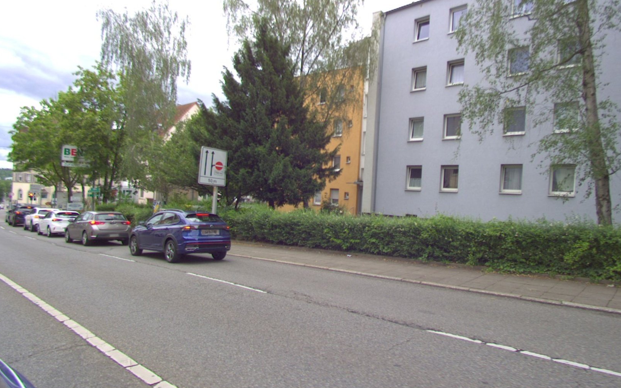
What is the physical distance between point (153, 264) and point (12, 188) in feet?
278

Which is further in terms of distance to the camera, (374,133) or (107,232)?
(374,133)

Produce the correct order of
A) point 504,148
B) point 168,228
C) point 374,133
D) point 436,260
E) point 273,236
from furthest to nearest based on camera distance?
1. point 374,133
2. point 504,148
3. point 273,236
4. point 168,228
5. point 436,260

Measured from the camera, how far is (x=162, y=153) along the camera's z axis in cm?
2282

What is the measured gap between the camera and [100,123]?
3209 cm

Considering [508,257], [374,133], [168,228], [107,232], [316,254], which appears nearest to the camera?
[508,257]

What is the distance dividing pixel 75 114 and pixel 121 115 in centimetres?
338

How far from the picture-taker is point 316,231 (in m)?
13.4

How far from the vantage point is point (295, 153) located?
17583mm

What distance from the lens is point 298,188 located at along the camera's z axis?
1724 cm

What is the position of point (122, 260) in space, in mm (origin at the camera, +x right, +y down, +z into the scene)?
(-6093, 2118, 12770)

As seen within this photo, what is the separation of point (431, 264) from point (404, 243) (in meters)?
0.99

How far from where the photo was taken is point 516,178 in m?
18.1

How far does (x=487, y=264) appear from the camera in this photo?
9690 millimetres

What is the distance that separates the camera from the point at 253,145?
18.2 m

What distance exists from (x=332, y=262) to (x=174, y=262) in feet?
15.1

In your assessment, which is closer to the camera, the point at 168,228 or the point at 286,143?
the point at 168,228

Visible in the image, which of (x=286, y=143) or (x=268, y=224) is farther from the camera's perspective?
(x=286, y=143)

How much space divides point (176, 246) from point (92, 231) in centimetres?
733

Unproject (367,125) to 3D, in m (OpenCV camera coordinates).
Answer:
(4.32, -5.07, 28.88)

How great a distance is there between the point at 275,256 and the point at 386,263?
400cm

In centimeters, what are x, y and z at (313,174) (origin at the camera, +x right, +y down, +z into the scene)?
(15, -84, 1719)

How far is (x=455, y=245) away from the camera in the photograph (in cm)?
1007
